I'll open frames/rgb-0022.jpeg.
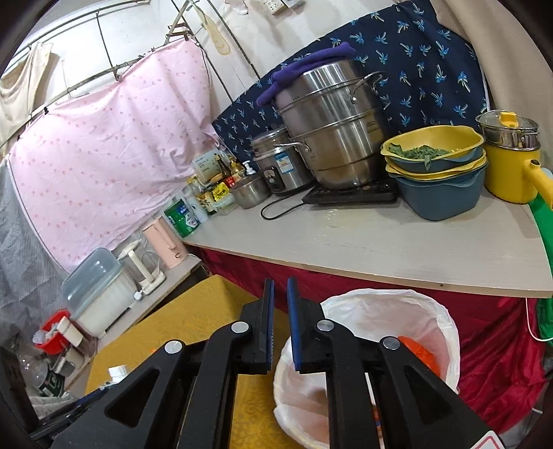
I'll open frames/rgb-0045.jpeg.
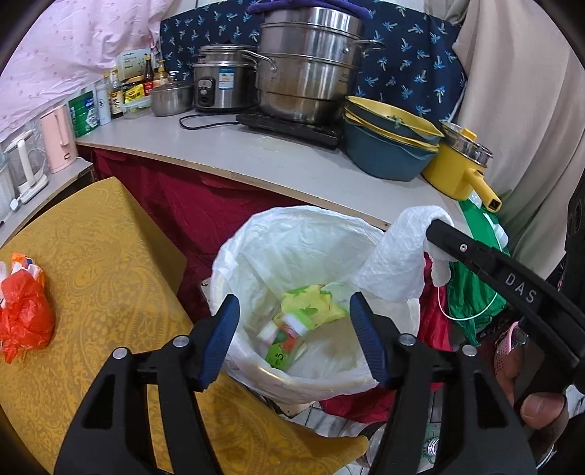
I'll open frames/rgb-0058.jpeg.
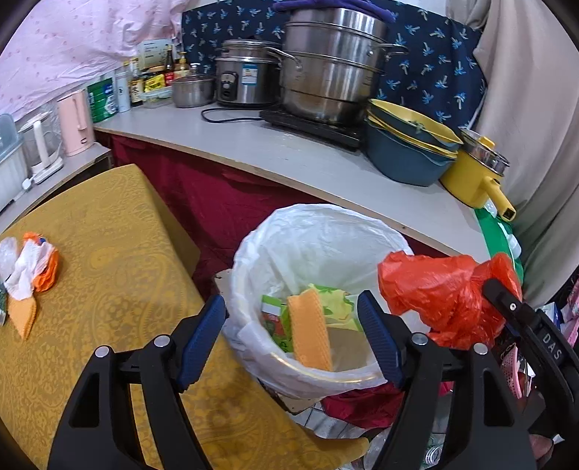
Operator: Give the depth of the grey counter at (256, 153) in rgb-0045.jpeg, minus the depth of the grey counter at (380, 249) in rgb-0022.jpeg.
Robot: 3.3in
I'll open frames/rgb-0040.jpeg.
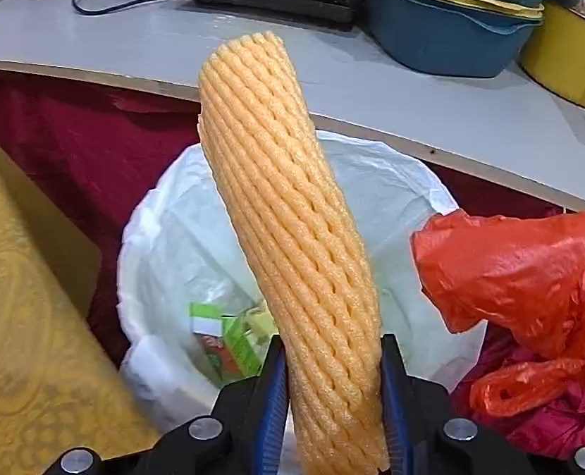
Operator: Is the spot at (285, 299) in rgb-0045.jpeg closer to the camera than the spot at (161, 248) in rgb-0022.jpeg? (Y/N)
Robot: Y
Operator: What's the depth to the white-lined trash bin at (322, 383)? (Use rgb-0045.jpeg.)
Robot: about 6.7in
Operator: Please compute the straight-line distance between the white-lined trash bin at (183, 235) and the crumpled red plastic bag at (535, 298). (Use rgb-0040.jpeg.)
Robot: about 10.5in
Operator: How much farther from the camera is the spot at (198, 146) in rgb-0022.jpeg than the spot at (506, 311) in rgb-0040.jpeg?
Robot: 42.9in
